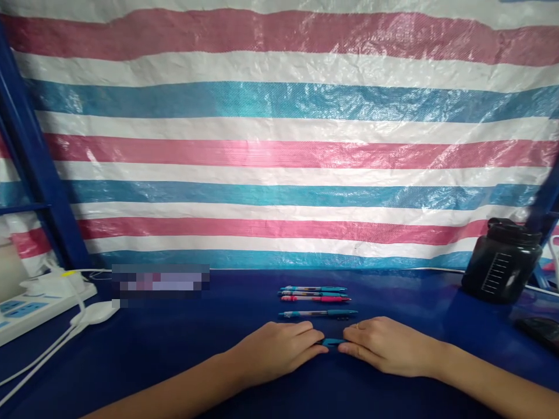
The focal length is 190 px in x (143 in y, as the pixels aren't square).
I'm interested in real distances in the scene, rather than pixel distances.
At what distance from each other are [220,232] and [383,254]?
1.541 ft

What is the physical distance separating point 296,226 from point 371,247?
0.222 metres

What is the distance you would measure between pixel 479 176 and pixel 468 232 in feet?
0.798

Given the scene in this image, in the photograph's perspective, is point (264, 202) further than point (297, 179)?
Yes

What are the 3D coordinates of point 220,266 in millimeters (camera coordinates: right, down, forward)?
(-176, 231, 613)

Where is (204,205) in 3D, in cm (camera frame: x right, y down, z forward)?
(-20.1, -1.4, 55.4)

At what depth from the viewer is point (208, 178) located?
506 mm

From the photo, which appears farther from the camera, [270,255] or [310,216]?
[270,255]

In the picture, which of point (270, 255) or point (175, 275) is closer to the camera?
point (175, 275)

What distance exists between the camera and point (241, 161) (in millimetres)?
456

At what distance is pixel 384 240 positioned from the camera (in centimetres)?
46.4

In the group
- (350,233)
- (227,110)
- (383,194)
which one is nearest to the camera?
(227,110)

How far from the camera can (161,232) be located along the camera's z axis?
1.977 ft

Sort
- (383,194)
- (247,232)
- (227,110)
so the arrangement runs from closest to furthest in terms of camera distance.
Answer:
(227,110) → (383,194) → (247,232)

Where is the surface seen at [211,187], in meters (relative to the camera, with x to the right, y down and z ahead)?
(-0.174, -0.077, 0.524)

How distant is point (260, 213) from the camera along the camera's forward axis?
533mm

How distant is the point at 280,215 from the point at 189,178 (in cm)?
26.5

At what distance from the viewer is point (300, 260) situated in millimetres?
558

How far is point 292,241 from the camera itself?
1.819 feet

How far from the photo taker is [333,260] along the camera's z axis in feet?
1.746

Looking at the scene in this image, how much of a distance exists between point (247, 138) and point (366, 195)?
0.335 meters

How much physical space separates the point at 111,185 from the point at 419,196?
2.596ft

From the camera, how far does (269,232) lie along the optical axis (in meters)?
0.552
